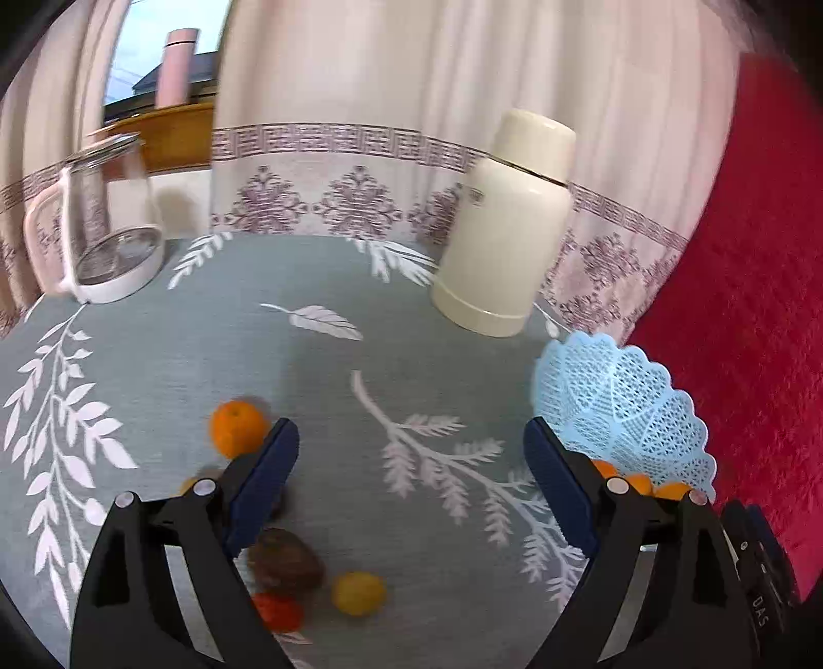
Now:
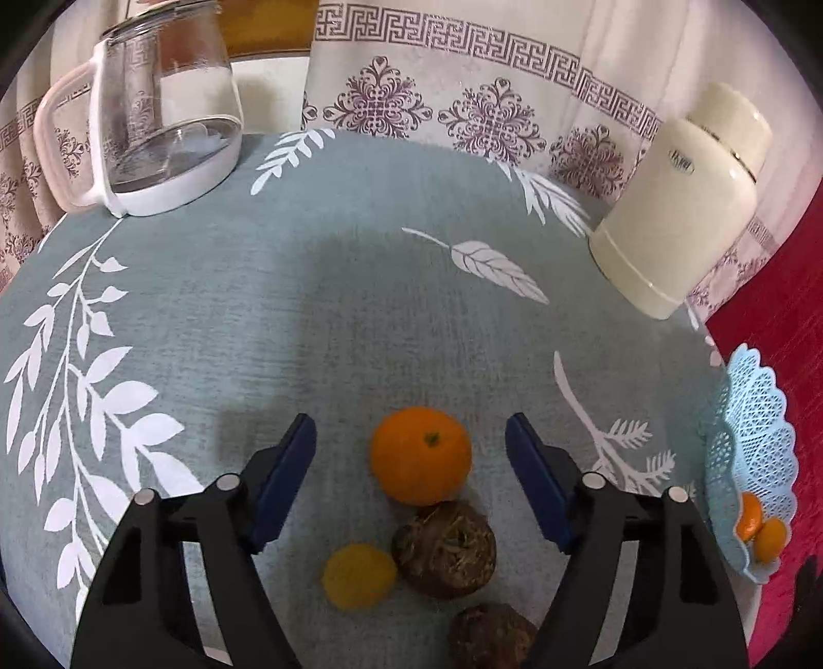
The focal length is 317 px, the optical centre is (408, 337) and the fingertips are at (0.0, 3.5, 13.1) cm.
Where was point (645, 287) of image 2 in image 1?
[477, 313]
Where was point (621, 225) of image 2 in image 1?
[450, 266]
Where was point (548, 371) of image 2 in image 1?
[346, 385]
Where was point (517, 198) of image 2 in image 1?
[365, 266]
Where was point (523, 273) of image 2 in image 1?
[346, 322]
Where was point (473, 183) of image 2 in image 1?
[328, 261]
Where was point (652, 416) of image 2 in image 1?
[466, 411]
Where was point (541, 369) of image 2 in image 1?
[342, 383]
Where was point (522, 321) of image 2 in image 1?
[334, 354]
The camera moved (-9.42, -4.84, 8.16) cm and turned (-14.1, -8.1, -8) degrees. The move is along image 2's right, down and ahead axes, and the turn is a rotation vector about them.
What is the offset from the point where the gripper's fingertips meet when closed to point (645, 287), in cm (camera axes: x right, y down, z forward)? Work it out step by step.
Same point in image 1: (477, 313)
Lens distortion: too large to triangulate
Depth ≈ 23.1 cm
Right of the camera ≈ 22.0 cm
Down from the camera ≈ -4.6 cm
Offset = (right, down, depth) - fingertips = (22.0, -4.6, 23.1) - (0.0, 3.5, 13.1) = (22.0, -8.1, 10.0) cm
Between the fingers? no
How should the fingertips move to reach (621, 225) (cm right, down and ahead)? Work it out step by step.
Same point in image 1: (450, 266)
Lens distortion: too large to triangulate
Depth ≈ 23.7 cm
Right of the camera ≈ 20.2 cm
Down from the camera ≈ -10.6 cm
Offset = (right, down, depth) - fingertips = (20.2, -10.6, 23.7) - (0.0, 3.5, 13.1) = (20.2, -14.1, 10.6) cm
Between the fingers? no
